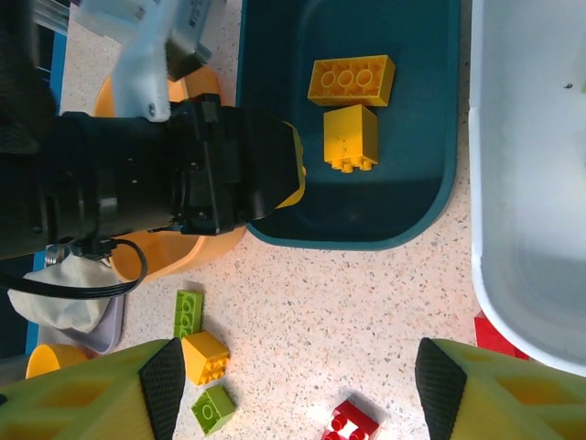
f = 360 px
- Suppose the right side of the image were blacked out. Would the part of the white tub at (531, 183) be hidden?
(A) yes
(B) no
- (A) yes
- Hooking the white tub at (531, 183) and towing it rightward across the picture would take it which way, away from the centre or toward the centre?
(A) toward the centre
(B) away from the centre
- (B) away from the centre
